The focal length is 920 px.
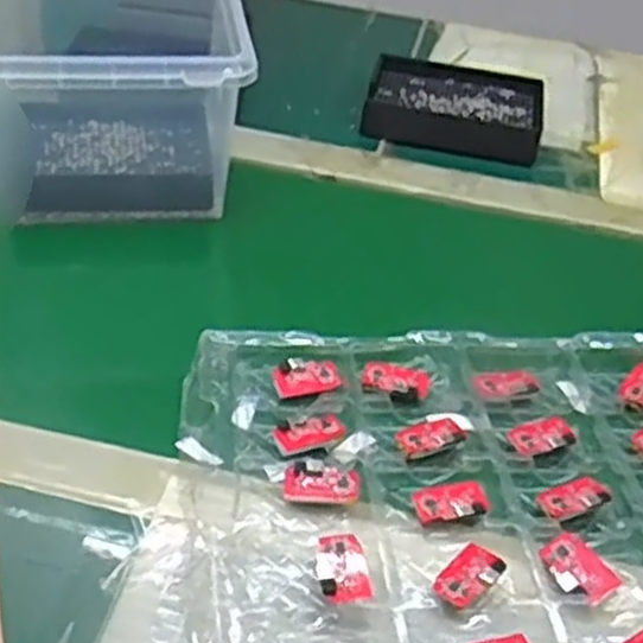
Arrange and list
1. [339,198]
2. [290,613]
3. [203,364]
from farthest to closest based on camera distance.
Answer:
1. [339,198]
2. [203,364]
3. [290,613]

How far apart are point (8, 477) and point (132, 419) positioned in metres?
0.293

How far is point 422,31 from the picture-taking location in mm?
946

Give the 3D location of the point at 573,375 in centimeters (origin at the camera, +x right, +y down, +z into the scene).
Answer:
(14.6, 3.2, 54.1)

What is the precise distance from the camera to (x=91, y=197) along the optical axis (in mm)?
624

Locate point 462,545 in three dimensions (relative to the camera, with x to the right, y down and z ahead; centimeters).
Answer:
(6.6, 10.5, 42.7)

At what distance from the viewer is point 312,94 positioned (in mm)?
797

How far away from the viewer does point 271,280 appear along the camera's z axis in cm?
71.7

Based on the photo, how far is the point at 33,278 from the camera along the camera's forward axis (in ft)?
2.147

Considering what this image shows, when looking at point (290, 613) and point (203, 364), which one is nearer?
point (290, 613)

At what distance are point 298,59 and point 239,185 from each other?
206 millimetres

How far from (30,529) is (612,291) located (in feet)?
1.554

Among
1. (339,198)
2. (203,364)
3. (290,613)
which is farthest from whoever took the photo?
(339,198)

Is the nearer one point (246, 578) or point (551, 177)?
point (246, 578)

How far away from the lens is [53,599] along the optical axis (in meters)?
0.387

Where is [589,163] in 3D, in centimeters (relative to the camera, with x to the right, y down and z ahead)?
(21.1, -12.3, 75.8)

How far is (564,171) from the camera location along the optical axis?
0.740m

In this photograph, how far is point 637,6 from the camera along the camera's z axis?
105.6 cm

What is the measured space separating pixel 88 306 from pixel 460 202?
284 millimetres

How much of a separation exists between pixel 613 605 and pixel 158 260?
0.400m

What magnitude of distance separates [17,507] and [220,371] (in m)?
0.128

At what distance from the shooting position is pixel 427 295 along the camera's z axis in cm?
73.0

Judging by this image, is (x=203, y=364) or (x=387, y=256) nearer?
(x=203, y=364)
